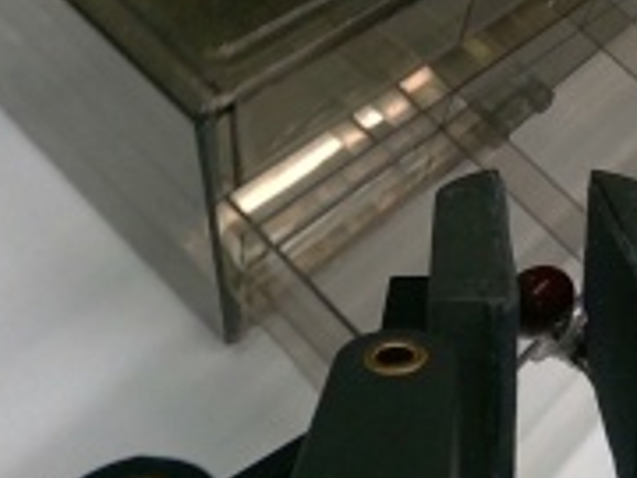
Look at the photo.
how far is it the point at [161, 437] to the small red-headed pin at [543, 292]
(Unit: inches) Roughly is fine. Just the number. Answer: 6
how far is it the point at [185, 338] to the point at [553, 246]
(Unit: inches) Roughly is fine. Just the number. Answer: 5
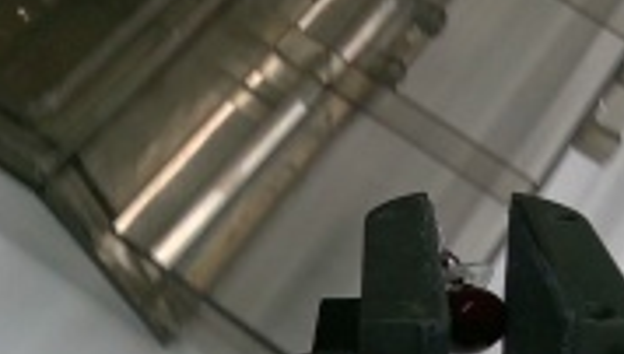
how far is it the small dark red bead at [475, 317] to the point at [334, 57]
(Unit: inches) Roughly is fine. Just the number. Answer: 5
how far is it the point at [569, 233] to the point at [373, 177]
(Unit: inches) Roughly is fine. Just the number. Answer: 6
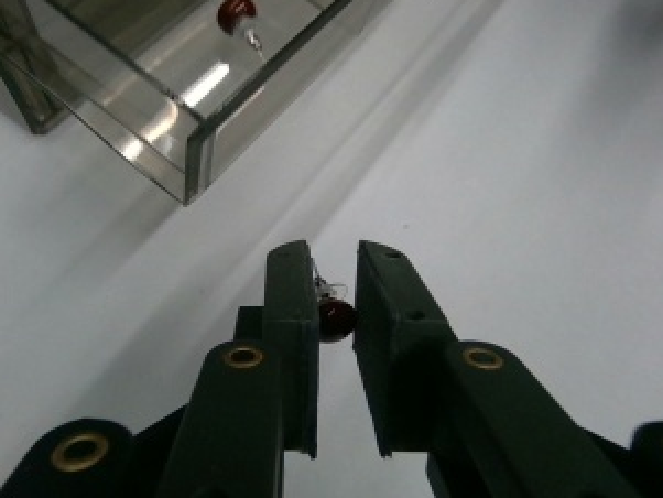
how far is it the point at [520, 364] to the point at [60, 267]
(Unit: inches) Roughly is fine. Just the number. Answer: 5
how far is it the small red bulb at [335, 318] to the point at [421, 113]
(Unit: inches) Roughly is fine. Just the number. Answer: 5
